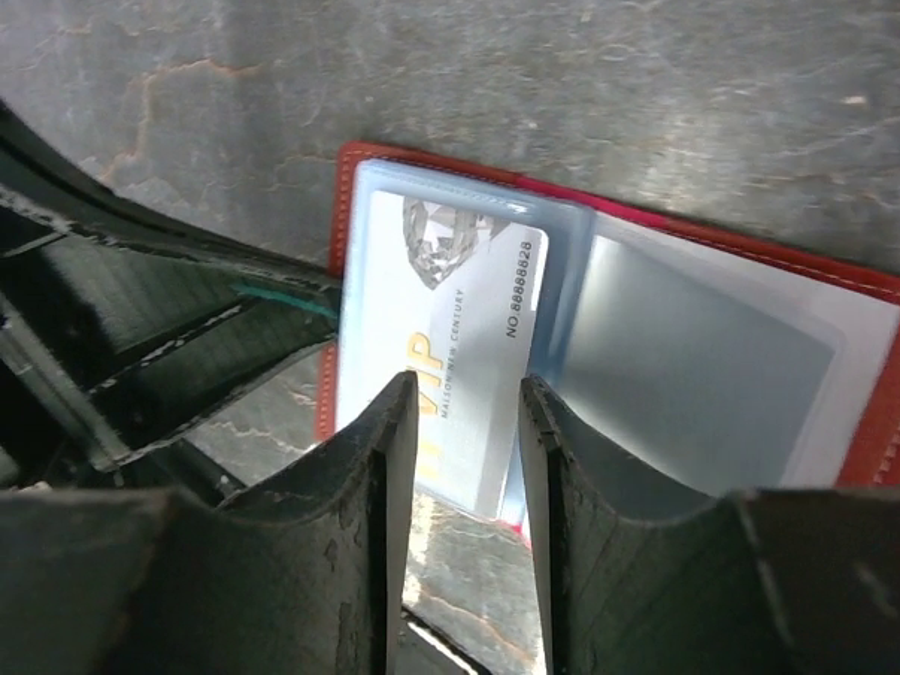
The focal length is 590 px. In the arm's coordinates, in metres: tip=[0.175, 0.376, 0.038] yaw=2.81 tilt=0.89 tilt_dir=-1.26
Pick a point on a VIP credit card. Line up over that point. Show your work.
VIP credit card: pixel (450, 285)
Going straight down, the gripper lands at: (486, 378)
Gap right in the picture ≈ -0.009 m
Gap up in the picture ≈ 0.024 m
Picture right, in the arm's axes = (cos(yaw), sin(yaw)) = (cos(2.81), sin(2.81)) = (-0.946, 0.326)
Picture up, in the arm's axes = (-sin(yaw), cos(yaw)) = (-0.326, -0.946)
Move = gap right * picture right + gap up * picture up = -0.009 * (-0.946, 0.326) + 0.024 * (-0.326, -0.946) = (0.001, -0.026) m
New position = tip + move = (0.175, 0.376) + (0.001, -0.026) = (0.176, 0.350) m
Distance to move = sqrt(0.001^2 + (-0.026)^2) = 0.026 m
Lined up to begin with (within 0.02 m)? 0.026 >= 0.02, so no
